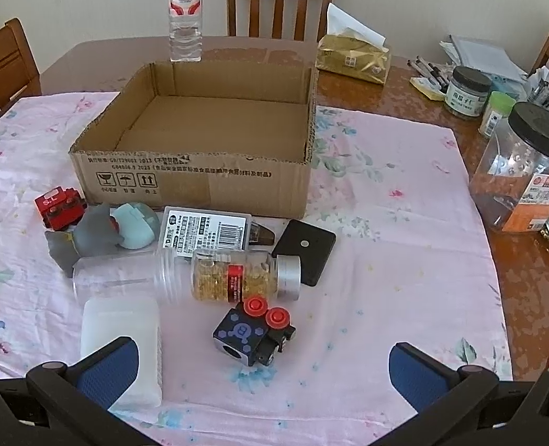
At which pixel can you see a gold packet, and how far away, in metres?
[354,55], 0.642 metres

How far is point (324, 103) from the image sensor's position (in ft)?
1.969

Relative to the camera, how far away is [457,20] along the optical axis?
1.250 meters

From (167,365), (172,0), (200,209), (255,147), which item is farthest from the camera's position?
(172,0)

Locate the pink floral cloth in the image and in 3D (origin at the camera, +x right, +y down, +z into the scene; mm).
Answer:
[383,234], at (117, 12, 408)

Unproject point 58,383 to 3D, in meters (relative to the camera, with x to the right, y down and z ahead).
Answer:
(-0.048, 0.035, 0.072)

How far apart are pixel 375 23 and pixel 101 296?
4.639 ft

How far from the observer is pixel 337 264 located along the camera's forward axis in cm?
37.8

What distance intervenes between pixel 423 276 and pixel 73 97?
606 millimetres

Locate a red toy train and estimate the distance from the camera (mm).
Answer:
[57,207], 373 mm

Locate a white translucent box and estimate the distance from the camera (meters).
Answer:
(121, 320), 0.286 meters

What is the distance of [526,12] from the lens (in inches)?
45.25

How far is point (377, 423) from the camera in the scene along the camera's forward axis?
0.269 metres

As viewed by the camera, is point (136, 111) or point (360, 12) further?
point (360, 12)

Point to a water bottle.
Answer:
[185,9]

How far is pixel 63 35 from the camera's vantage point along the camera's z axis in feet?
4.553

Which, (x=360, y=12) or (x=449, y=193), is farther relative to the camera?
(x=360, y=12)

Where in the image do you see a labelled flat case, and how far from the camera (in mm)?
[208,228], 370 mm

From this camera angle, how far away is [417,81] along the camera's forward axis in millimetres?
678

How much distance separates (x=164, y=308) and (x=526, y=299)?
1.238 feet

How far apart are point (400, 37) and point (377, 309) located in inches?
52.91

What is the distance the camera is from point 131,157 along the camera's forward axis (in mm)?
362

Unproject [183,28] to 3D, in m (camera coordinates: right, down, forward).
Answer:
(-0.161, -0.355, 0.631)
